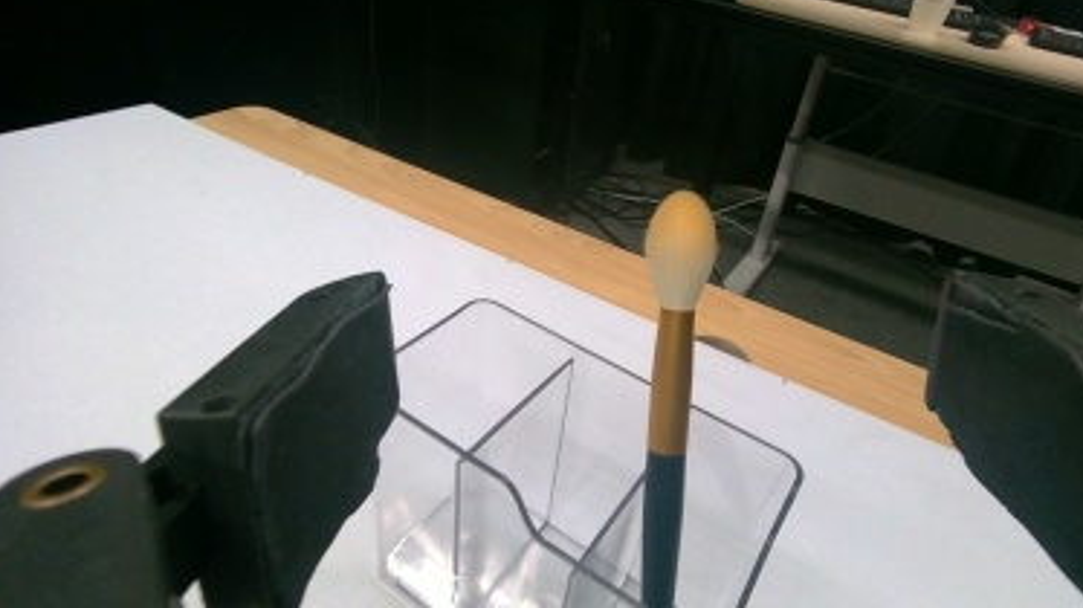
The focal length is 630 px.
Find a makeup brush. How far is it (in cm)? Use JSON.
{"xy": [673, 392], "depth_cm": 19.1}
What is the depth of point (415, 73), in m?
1.570
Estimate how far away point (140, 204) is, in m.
0.432
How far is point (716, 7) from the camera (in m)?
1.030
